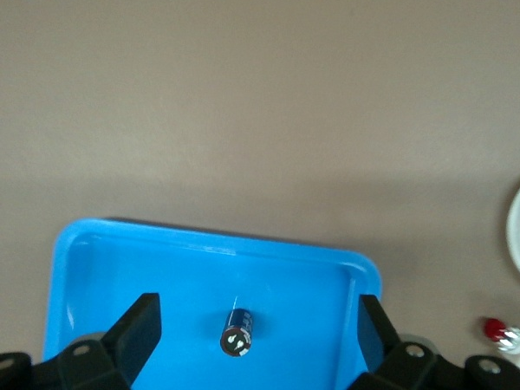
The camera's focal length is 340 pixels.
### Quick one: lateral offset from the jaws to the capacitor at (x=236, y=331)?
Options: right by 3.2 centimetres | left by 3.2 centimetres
left by 3.2 centimetres

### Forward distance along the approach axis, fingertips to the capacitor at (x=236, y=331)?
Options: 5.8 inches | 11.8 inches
5.8 inches

